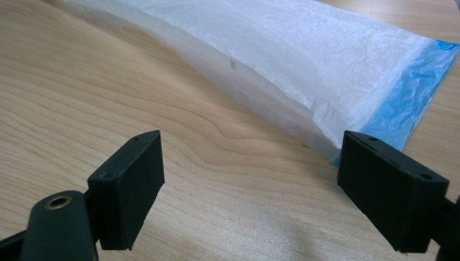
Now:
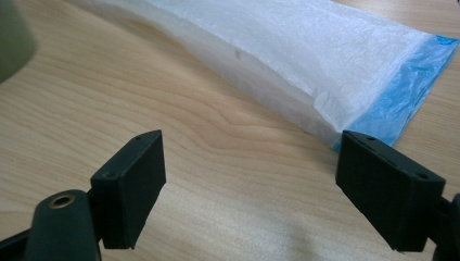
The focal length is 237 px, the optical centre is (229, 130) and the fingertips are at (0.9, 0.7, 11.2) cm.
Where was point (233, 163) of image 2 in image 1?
[229, 180]
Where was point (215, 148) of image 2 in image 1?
[210, 164]
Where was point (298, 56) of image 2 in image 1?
[296, 64]
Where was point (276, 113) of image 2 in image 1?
[273, 125]
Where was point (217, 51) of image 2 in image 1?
[211, 61]
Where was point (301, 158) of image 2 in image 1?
[300, 173]
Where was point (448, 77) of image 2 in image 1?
[450, 84]
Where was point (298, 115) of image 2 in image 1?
[297, 128]
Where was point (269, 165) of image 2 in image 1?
[267, 182]
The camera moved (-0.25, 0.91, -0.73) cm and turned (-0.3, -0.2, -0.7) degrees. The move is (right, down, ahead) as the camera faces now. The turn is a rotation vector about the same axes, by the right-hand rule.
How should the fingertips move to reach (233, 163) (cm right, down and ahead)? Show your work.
Same point in image 1: (229, 180)
Lens distortion: small
With the camera's turn undone = (229, 180) rotated by (0.3, 0.2, 0.7) degrees = (229, 179)
Disparity in y = 179 − 163 = 16 px
Pixels from centre = 179 − 130 = 49 px
Depth = (focal length × move down − pixels from centre × move ahead) ÷ disparity = (237 × 0.91 − 49 × (-0.73)) ÷ 16 = (215.67 − (-35.77)) ÷ 16 = 251.44 ÷ 16 = 15.7 cm
Right of the camera = (x − centre x) × depth ÷ focal length = (233 − 229) × 15.7 ÷ 237 = 0.3 cm
Down from the camera = (y − centre y) × depth ÷ focal length = (163 − 130) × 15.7 ÷ 237 = 2.2 cm
From the fingertips = (right, down, depth) − fingertips = (0.3, 2.2, 15.7) − (0.9, 0.7, 11.2) = (-0.6, 1.5, 4.5) cm
Between the fingers? no
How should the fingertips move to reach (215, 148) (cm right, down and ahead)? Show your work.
Same point in image 1: (210, 164)
Lens distortion: small
With the camera's turn undone = (210, 164) rotated by (0.3, 0.2, 0.7) degrees = (210, 162)
Disparity in y = 162 − 148 = 14 px
Pixels from centre = 162 − 130 = 32 px
Depth = (focal length × move down − pixels from centre × move ahead) ÷ disparity = (237 × 0.91 − 32 × (-0.73)) ÷ 14 = (215.67 − (-23.36)) ÷ 14 = 239.03 ÷ 14 = 17.1 cm
Right of the camera = (x − centre x) × depth ÷ focal length = (215 − 229) × 17.1 ÷ 237 = -1.0 cm
Down from the camera = (y − centre y) × depth ÷ focal length = (148 − 130) × 17.1 ÷ 237 = 1.3 cm
From the fingertips = (right, down, depth) − fingertips = (-1.0, 1.3, 17.1) − (0.9, 0.7, 11.2) = (-1.9, 0.6, 5.9) cm
Between the fingers? no
